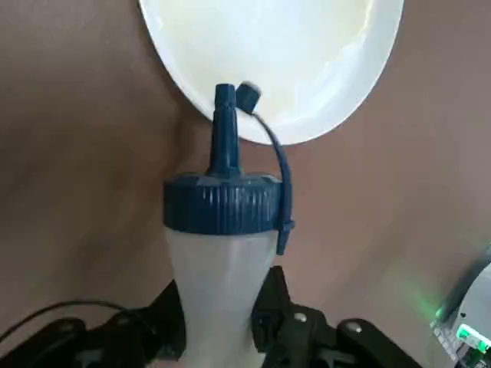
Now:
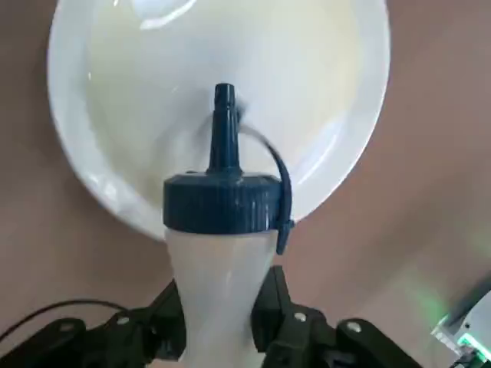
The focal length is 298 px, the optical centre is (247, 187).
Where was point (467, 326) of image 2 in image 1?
[463, 315]
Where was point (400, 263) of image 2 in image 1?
[404, 228]
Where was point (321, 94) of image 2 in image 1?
[346, 13]
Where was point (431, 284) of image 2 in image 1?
[429, 262]
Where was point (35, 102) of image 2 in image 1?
out of view
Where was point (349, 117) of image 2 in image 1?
[369, 38]
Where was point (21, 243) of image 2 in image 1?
[54, 113]
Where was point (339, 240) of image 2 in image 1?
[354, 186]
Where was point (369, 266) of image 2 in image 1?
[378, 225]
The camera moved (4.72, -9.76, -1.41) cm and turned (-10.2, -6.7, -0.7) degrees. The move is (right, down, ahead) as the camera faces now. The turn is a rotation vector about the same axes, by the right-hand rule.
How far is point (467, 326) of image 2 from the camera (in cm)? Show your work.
Match in image 1: (463, 315)
Lens distortion: small
Without the rotation = (463, 315) rotated by (10.2, 6.7, 0.7) degrees = (504, 268)
Parallax in y = 268 - 326 = -58 px
Pixels from centre = 268 - 187 = 81 px
Depth = (focal length · move down - pixels from centre · move ahead) / parallax = (298 · (-9.76) - 81 · (-1.41)) / (-58) = (-2908.48 - (-114.21)) / (-58) = -2794.27 / (-58) = 48.2 cm
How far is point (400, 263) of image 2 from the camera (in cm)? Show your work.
Match in image 1: (404, 228)
Lens distortion: small
Without the rotation = (404, 228) rotated by (10.2, 6.7, 0.7) degrees = (450, 178)
Parallax in y = 178 - 263 = -85 px
Pixels from centre = 178 - 187 = -9 px
Depth = (focal length · move down - pixels from centre · move ahead) / parallax = (298 · (-9.76) - (-9) · (-1.41)) / (-85) = (-2908.48 - 12.69) / (-85) = -2921.17 / (-85) = 34.4 cm
